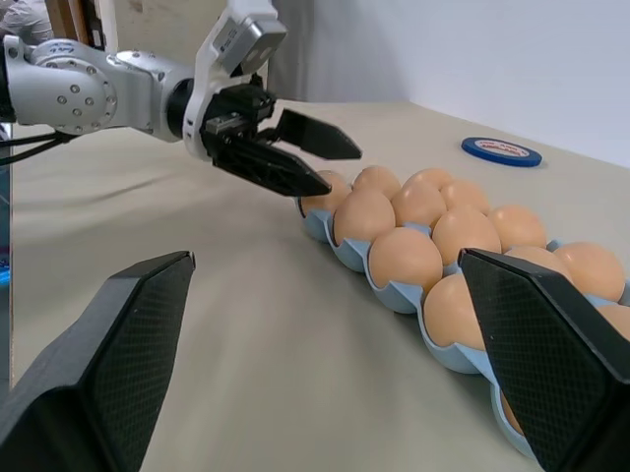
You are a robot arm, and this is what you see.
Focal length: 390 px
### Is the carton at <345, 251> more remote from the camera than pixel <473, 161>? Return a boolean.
false

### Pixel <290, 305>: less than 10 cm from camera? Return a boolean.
false

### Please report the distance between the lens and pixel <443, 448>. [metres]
0.16 m

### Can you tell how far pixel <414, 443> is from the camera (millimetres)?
163 mm

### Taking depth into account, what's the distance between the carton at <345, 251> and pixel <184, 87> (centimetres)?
17 cm

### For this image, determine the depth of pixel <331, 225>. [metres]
0.28 m

